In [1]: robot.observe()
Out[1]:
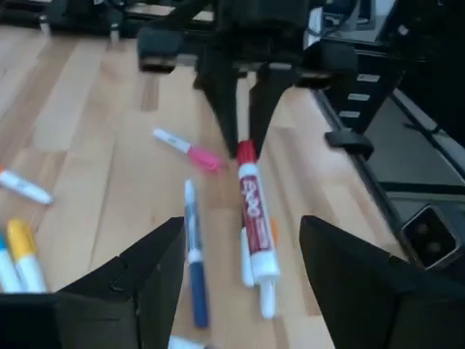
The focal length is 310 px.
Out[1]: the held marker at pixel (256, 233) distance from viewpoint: 21.4 cm.
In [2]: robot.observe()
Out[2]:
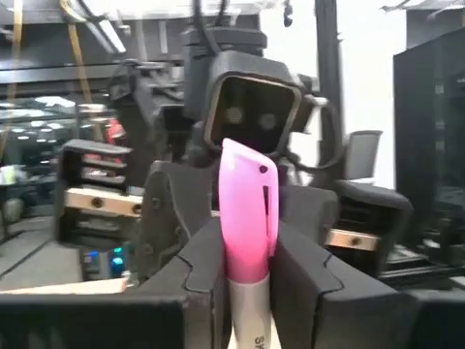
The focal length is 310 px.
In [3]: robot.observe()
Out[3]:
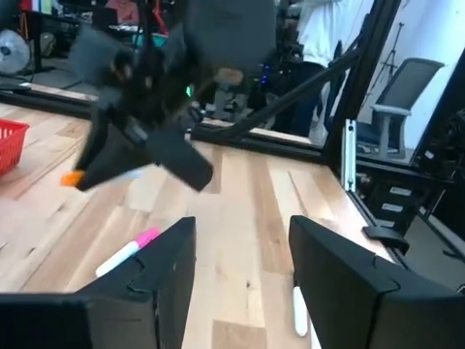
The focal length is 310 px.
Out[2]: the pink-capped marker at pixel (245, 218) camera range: 7.7 cm.
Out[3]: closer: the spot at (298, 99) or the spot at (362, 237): The spot at (362, 237).
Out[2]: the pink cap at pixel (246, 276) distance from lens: 8.0 cm.
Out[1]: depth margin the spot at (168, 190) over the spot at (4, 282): 9.8 cm.
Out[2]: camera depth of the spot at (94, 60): 399.1 cm.
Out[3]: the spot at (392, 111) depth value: 221.2 cm.
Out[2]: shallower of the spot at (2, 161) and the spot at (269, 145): The spot at (269, 145).
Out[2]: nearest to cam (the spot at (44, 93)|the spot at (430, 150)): The spot at (430, 150).
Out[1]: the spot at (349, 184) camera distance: 35.1 cm.
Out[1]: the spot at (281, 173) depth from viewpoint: 34.4 cm.
